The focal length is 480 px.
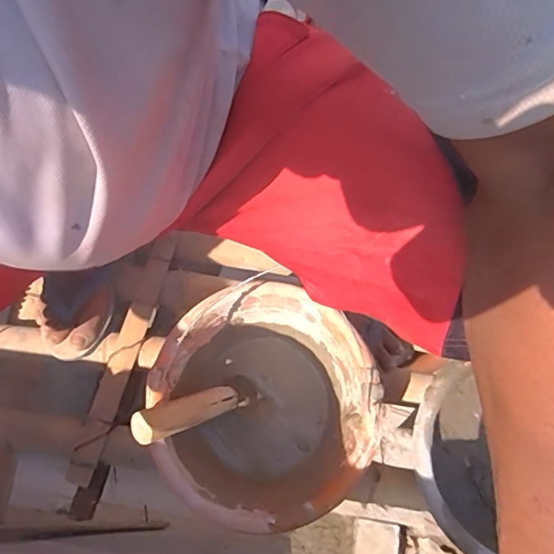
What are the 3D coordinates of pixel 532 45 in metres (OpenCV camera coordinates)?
(0.069, -0.062, 0.135)

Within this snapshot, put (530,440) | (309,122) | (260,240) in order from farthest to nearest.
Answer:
(260,240) > (309,122) > (530,440)

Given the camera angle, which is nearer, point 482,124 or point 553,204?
point 482,124

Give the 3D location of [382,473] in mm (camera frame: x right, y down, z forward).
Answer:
(143, 267, 662)

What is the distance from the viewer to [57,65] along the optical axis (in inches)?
6.14

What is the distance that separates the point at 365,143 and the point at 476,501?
0.446m

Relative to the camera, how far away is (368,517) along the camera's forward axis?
7.592ft

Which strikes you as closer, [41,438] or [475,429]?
[475,429]

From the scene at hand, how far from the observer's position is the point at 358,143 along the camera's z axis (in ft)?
1.095

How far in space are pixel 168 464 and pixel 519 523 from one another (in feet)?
1.183

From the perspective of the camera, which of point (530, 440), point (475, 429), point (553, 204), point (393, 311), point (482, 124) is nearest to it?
point (482, 124)

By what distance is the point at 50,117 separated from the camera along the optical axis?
0.588 ft

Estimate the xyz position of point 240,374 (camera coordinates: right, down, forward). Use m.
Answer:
(-0.049, 0.131, 0.645)

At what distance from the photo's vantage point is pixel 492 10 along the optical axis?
0.431 ft

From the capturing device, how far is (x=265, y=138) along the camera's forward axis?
0.383 m

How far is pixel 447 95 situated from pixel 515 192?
0.196 ft

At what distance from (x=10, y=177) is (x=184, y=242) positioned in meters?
0.575

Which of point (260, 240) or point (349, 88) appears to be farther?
point (260, 240)

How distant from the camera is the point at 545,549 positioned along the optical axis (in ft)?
0.720

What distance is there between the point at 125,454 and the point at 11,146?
1.895 ft

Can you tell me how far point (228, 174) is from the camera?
0.399 m

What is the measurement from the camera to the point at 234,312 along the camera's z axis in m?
0.582

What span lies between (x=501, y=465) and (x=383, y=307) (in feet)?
0.388
